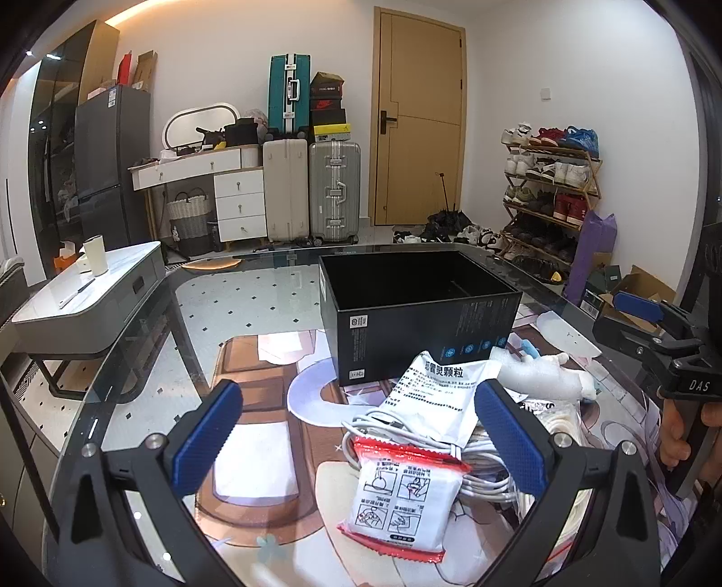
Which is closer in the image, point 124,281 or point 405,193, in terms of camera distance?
point 124,281

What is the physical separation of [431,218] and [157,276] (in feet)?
6.995

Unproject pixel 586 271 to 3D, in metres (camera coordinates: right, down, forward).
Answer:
(1.167, -0.149, 1.069)

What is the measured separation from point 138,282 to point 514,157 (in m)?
2.092

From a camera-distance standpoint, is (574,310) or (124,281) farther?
(124,281)

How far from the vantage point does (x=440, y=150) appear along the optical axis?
2.208 m

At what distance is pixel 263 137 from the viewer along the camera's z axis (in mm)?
1561

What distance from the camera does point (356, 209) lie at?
6.074ft

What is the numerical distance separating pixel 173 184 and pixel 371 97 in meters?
1.789

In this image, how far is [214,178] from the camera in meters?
1.645

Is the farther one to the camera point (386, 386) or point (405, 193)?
point (405, 193)

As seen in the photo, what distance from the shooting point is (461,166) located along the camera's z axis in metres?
2.313

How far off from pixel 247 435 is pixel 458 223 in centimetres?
235.3

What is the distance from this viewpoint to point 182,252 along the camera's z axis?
5.794 feet

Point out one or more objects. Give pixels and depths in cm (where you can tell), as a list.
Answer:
- red-edged white packet (401, 492): 10.9 cm
- white printed pouch (437, 393): 18.2 cm
- low white table (90, 297)
- shoe rack (550, 193): 134.8 cm
- open black box (417, 316): 20.8 cm
- coiled white cable (478, 470)

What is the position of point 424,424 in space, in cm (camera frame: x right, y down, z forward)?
(4.2, 8.0, 16.1)

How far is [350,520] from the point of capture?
0.106 m

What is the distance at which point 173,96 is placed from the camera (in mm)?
1404
